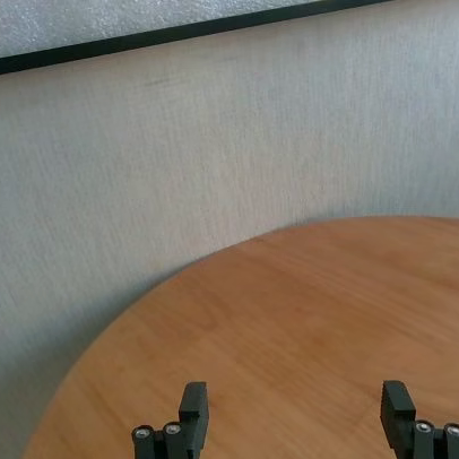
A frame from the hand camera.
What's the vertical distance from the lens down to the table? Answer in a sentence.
It's 288 millimetres up.
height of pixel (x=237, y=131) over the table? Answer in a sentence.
It's 136 millimetres up.
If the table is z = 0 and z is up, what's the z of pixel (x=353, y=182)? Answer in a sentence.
It's 26 millimetres up.
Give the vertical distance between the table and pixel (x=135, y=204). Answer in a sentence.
It's 91 millimetres up.
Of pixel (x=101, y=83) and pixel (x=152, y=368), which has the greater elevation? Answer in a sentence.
Pixel (x=101, y=83) is higher.
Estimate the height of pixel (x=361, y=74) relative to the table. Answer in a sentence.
Its height is 162 millimetres.
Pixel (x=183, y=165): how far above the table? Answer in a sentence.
Its height is 117 millimetres.
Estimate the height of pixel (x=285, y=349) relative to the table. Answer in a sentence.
It's 0 millimetres up.
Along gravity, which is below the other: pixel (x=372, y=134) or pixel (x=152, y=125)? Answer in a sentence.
It's pixel (x=372, y=134).
